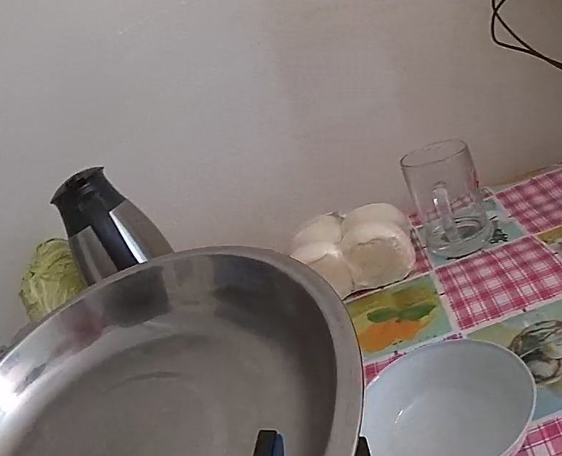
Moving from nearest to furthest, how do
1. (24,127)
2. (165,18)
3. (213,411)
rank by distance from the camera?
(213,411) → (165,18) → (24,127)

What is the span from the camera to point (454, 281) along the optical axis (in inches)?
16.75

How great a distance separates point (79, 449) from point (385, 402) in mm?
193

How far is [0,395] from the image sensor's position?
207 millimetres

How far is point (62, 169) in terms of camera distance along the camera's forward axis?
689 mm

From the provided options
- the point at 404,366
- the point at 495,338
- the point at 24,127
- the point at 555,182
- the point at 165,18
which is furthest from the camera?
the point at 24,127

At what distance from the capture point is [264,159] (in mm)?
663

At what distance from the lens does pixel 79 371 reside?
0.223 metres

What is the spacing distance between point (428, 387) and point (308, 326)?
15.7cm

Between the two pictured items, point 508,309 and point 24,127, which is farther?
point 24,127

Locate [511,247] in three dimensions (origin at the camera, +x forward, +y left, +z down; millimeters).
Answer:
(438, -249, 11)

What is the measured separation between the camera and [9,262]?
0.757 meters

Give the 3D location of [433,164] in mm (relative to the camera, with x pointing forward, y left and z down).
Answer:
(440, -155, -71)

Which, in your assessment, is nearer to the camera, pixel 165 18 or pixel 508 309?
pixel 508 309

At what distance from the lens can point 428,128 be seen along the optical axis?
2.050 ft

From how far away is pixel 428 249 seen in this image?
0.510 meters

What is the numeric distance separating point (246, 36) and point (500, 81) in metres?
0.373

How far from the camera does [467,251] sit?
0.471 metres

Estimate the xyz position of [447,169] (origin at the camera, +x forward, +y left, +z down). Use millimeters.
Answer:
(439, -170, -67)

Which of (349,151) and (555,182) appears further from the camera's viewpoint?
(349,151)

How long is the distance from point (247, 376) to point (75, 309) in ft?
0.397

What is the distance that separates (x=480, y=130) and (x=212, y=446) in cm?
61.1

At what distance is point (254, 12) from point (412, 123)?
0.920ft
